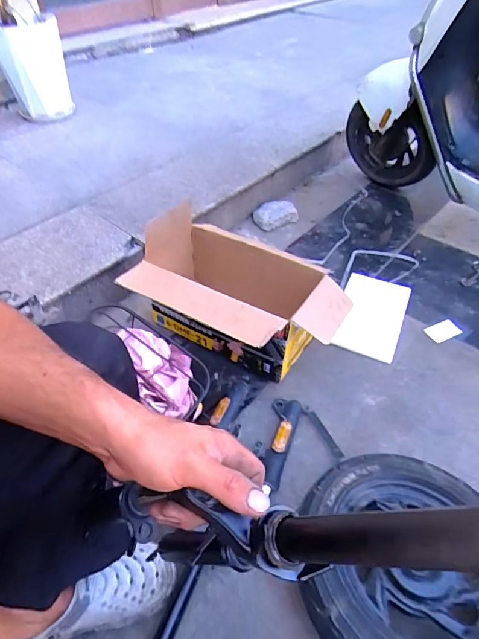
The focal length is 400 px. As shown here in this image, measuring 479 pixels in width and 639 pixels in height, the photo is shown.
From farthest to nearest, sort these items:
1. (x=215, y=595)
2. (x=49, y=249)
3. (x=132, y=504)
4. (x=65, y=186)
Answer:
(x=65, y=186)
(x=49, y=249)
(x=215, y=595)
(x=132, y=504)

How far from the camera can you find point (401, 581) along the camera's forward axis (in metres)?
0.606

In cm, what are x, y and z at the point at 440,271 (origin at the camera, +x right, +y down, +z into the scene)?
(62.4, -14.9, 124.2)

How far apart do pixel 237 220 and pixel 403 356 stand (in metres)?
0.757

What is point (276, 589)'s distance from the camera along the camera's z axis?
666mm

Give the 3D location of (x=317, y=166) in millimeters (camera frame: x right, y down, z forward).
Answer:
(337, -658, 1724)

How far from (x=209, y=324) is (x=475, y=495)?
564 mm

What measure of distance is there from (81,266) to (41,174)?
0.496 meters

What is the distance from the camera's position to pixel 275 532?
11.13 inches

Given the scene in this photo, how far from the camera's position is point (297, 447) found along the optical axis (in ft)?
2.739

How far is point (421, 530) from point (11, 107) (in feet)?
6.903

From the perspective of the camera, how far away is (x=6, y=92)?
5.447 ft

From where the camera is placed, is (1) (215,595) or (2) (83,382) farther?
(1) (215,595)

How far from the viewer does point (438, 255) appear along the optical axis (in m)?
1.279

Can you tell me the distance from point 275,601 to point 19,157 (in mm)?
1548

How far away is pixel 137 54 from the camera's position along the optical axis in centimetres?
225.7

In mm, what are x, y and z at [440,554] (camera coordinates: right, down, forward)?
(98, 115, 195)

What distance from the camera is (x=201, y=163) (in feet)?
4.744

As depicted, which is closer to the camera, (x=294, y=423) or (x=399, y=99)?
(x=294, y=423)

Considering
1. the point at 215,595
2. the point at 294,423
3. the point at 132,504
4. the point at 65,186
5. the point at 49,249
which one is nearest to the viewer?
the point at 132,504

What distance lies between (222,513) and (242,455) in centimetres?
4.7

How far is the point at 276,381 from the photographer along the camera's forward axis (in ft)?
3.104

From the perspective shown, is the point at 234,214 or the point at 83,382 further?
the point at 234,214
